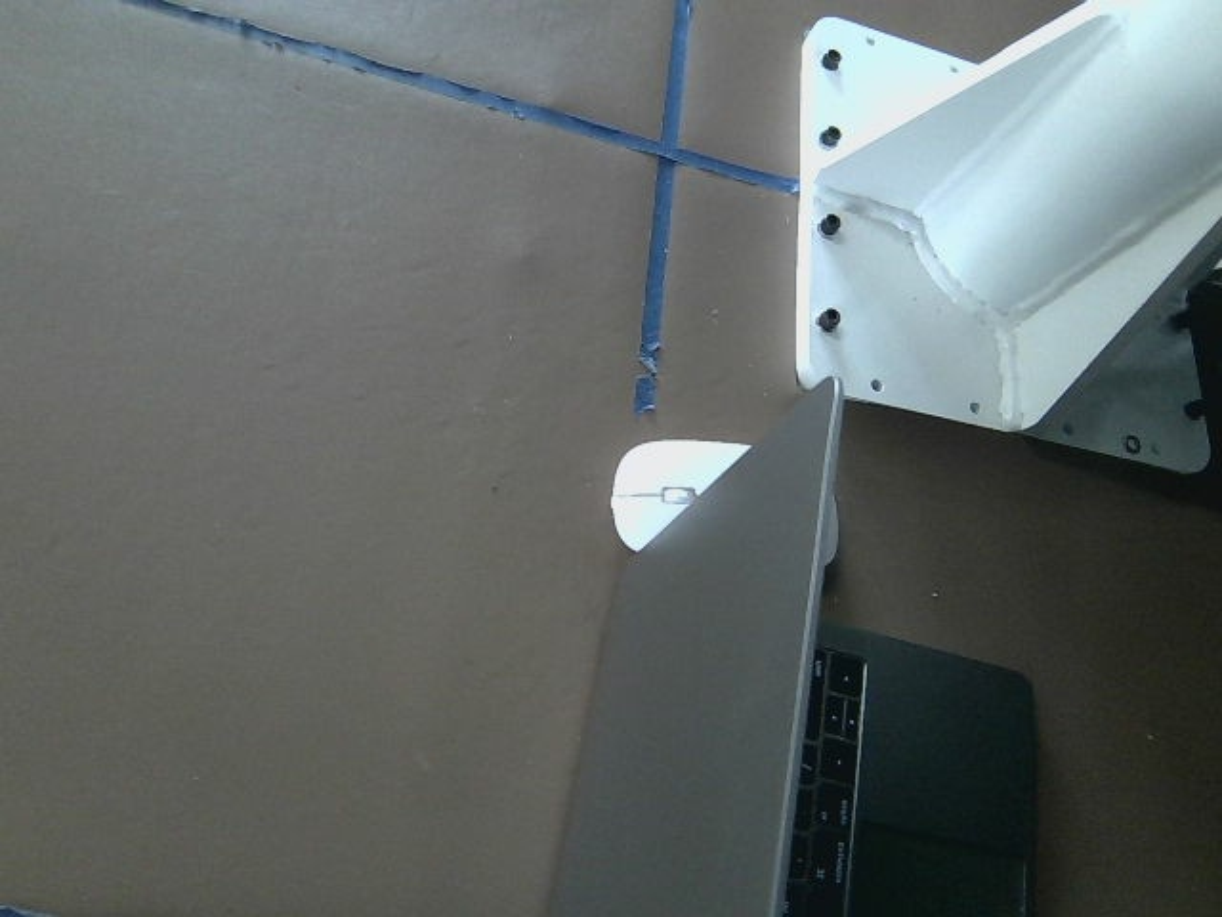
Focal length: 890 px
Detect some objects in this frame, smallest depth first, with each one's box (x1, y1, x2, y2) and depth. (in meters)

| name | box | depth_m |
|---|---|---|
| white computer mouse | [611, 439, 838, 564] | 0.401 |
| blue tape | [634, 374, 657, 415] | 0.436 |
| white metal bracket | [796, 0, 1222, 472] | 0.464 |
| blue tape | [640, 160, 676, 373] | 0.468 |
| blue tape | [663, 0, 693, 151] | 0.504 |

